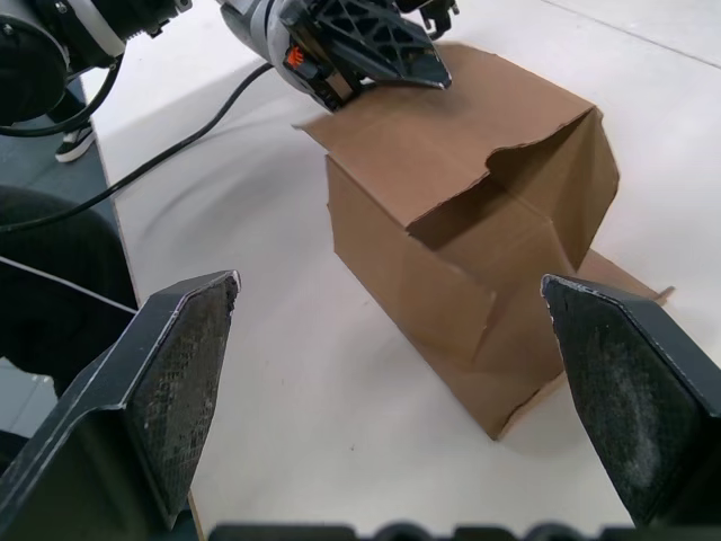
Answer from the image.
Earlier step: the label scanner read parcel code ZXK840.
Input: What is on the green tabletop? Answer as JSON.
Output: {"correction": "the tabletop is white, not green", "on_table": "cardboard box"}
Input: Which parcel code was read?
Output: The parcel code read was ZXK840.
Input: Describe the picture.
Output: A robot arm's gripper touches an open brown cardboard box on a white table, with another gripper's dark jaws in the foreground.
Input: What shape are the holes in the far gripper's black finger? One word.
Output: Triangular
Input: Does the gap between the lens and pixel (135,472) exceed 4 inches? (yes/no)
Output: No
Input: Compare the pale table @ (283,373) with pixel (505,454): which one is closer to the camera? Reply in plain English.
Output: The pale table @ (283,373) and pixel (505,454) differ in depth, and the closer of them is pixel (505,454).
